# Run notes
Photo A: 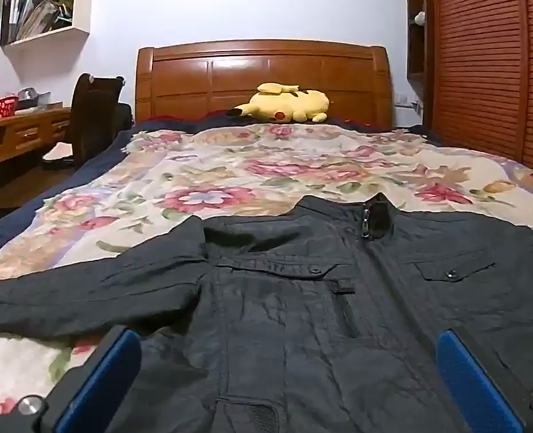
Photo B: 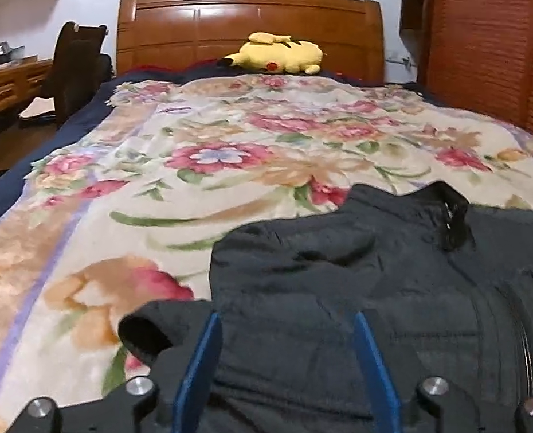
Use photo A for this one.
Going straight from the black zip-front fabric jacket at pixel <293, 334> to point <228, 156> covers 38.1 in.
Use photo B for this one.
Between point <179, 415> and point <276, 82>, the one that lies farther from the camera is point <276, 82>.
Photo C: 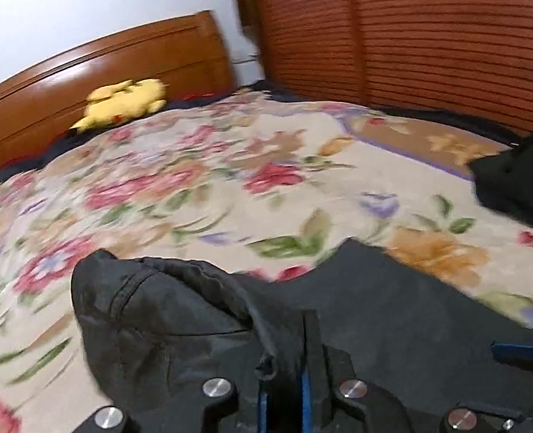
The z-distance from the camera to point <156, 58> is 67.9 in.
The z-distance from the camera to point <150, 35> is 66.6 in.
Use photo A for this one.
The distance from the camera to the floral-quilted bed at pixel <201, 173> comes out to 38.3 in.
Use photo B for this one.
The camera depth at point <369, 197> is 18.4 in.
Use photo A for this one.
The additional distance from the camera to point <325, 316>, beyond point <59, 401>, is 10.5 in.
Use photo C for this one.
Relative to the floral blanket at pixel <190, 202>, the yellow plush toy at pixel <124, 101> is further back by 30.4 in.
